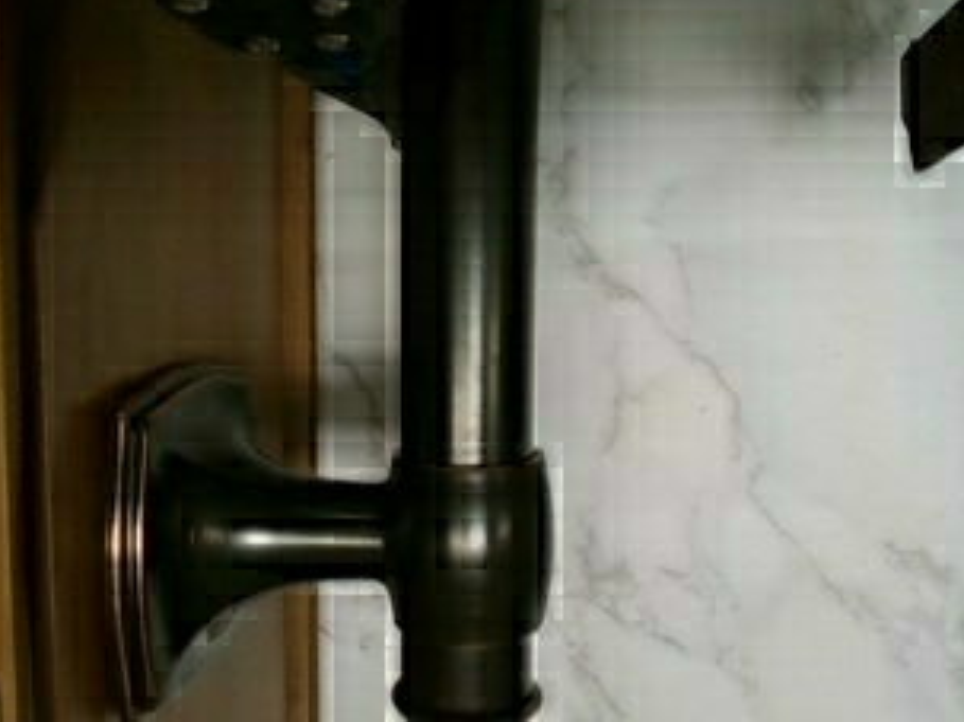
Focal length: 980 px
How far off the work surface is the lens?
The camera is at 22.9cm.

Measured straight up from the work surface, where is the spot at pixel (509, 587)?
Its height is 8.3cm.

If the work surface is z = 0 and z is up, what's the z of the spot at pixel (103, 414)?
Its height is 10.1cm.

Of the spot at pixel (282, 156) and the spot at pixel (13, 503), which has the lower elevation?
The spot at pixel (282, 156) is lower.

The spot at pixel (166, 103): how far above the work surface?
It's 7.9cm up.

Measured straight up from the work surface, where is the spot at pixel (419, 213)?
It's 8.2cm up.

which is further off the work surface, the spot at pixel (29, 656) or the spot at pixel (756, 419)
It's the spot at pixel (29, 656).

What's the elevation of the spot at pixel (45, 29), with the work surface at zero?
It's 11.6cm up.

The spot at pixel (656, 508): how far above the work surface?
Its height is 0.0cm.

